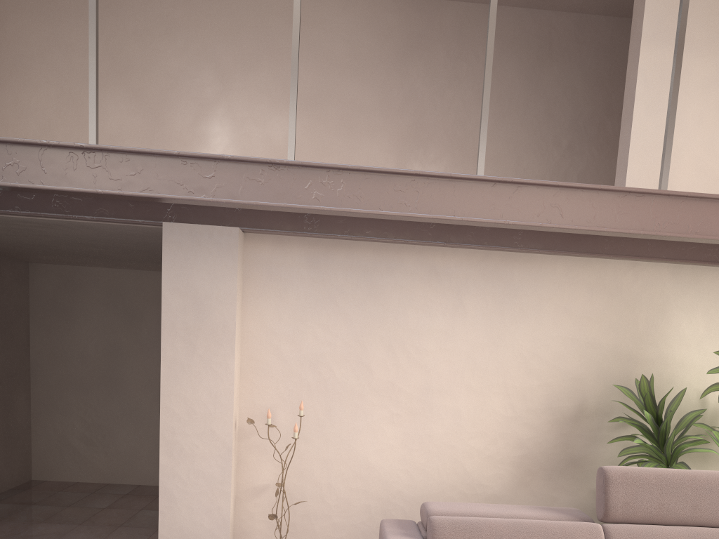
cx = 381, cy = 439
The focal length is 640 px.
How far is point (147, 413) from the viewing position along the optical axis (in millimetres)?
6052

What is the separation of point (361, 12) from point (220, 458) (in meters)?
3.95

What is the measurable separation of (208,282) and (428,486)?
1708 millimetres

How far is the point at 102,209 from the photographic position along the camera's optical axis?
3.50m

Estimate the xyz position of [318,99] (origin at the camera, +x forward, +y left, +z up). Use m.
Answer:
(5.20, 0.51, 2.78)

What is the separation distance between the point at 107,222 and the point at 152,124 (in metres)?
2.14

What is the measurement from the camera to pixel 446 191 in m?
2.92

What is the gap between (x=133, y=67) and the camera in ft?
16.7

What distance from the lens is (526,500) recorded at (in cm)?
388

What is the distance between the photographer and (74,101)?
5.10 meters

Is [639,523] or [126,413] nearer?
[639,523]

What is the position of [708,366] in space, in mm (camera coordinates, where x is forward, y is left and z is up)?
(3830, -1968, 438)

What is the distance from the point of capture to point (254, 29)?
5098 millimetres

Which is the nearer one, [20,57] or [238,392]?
[238,392]

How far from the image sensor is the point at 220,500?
3.59 metres

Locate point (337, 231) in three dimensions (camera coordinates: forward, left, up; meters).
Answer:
(3.58, 0.25, 1.17)

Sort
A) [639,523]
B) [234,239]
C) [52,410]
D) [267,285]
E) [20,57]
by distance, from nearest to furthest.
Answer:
[639,523] < [234,239] < [267,285] < [20,57] < [52,410]

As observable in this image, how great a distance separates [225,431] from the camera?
3538mm

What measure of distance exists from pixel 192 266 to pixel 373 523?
178cm

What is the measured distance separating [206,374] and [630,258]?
2.50 metres

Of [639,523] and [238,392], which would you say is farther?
[238,392]

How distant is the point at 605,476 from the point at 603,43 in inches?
166

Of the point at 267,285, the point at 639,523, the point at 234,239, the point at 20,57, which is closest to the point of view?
the point at 639,523
